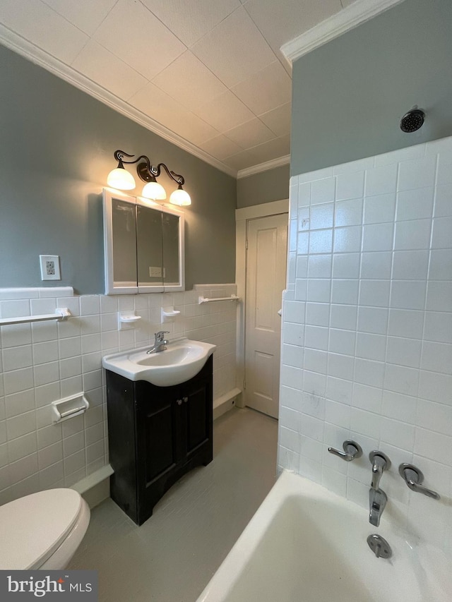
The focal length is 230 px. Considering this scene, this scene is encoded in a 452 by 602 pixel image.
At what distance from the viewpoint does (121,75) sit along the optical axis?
1.20m

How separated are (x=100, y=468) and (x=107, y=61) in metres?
2.25

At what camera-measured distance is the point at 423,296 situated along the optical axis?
2.67 feet

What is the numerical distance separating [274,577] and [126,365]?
3.54ft

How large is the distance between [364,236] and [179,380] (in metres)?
1.20

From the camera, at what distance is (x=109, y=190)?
1.35 m

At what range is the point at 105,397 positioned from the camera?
4.64 ft

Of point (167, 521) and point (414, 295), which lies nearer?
point (414, 295)

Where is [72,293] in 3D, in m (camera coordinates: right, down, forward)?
(-0.84, -0.04, 1.24)

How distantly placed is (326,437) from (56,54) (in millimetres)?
2192

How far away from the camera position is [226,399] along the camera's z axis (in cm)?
227

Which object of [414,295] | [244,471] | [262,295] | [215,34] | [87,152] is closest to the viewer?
[414,295]

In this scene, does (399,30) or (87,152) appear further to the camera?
(87,152)

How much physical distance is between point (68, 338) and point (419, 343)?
1.61 m

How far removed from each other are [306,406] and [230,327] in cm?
136

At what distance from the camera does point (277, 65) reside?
1143 mm

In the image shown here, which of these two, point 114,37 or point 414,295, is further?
point 114,37

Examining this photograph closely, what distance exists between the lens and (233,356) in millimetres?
2441

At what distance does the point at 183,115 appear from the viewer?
150 centimetres

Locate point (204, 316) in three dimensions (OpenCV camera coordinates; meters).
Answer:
(-0.20, 0.14, 2.09)

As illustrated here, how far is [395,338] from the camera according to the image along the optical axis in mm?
871

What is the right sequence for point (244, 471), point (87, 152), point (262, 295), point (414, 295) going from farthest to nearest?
point (262, 295)
point (244, 471)
point (87, 152)
point (414, 295)

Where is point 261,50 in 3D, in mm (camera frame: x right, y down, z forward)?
(168, -1178, 1071)
